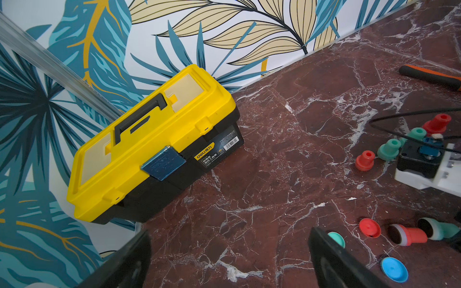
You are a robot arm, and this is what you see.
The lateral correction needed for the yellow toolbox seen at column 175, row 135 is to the left.
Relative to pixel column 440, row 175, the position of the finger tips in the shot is lower.
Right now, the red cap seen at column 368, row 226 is 28.9 cm from the gripper tips.
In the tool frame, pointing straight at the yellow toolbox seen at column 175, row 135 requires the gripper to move down.
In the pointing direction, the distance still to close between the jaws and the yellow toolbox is 21.2 cm.
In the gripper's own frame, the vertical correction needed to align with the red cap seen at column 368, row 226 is 14.2 cm down.
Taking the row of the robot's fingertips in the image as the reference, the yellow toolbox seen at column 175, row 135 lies above it.
